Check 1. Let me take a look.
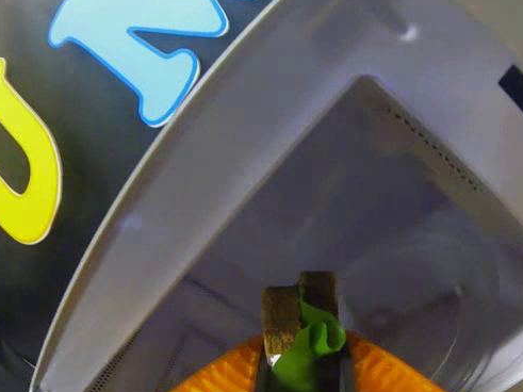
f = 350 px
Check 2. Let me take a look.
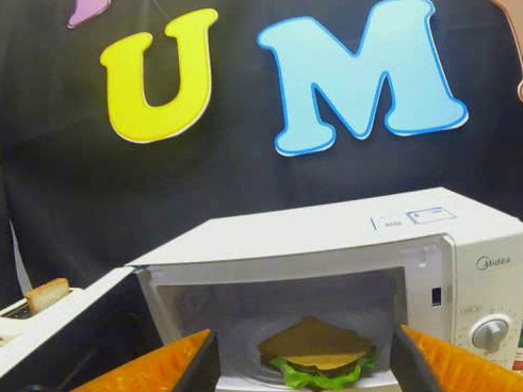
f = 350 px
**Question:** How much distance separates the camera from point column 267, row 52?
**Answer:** 24.4 inches

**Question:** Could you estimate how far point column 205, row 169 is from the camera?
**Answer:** 26.5 inches

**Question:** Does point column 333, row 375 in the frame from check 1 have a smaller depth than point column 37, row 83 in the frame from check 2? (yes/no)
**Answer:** yes

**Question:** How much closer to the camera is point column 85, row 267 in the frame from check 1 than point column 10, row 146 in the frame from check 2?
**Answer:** 27.0 inches

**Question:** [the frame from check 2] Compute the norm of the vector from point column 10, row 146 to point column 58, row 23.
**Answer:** 16.9 inches

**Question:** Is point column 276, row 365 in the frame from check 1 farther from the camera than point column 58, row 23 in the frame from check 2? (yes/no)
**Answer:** no

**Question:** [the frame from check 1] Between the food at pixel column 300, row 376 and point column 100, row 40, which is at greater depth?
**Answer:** point column 100, row 40

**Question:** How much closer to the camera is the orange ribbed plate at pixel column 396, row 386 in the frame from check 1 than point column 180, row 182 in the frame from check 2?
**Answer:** 23.7 inches

